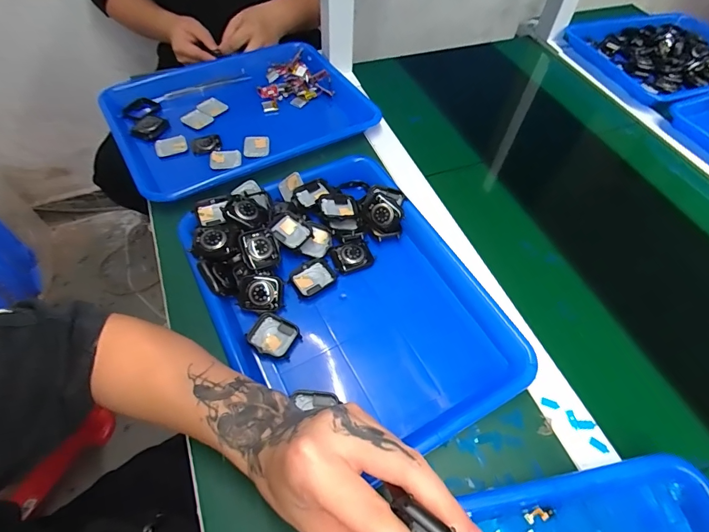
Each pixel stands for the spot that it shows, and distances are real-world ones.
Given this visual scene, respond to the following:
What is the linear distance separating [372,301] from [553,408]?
0.199 metres

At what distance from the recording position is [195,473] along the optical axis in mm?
312

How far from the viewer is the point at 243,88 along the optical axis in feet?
1.972

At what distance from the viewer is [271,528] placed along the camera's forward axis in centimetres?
30.5

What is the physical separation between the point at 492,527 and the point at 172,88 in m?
0.648

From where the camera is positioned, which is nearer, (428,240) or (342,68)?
(428,240)

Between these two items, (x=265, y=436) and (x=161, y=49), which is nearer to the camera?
(x=265, y=436)

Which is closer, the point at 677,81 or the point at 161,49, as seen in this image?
the point at 677,81

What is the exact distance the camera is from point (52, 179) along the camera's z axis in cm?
121.8

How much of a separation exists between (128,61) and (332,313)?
3.384ft

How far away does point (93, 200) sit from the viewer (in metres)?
1.285

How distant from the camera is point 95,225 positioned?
4.241 ft

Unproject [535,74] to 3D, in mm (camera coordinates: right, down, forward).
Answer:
(364, -384, 775)

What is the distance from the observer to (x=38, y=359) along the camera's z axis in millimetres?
292

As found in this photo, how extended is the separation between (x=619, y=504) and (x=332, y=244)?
34.4cm

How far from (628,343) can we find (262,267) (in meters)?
0.983

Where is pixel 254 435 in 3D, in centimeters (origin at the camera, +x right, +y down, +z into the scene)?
(-6.5, 10.9, 25.3)

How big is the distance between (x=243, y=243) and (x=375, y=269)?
142mm

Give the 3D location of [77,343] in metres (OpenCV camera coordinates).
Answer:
(-0.219, 0.061, 0.312)

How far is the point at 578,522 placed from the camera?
30.2 centimetres

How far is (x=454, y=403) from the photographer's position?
0.350 meters

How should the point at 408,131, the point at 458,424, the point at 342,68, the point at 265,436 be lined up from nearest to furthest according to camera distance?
the point at 265,436, the point at 458,424, the point at 342,68, the point at 408,131

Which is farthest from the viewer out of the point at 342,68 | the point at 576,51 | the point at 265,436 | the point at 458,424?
the point at 576,51
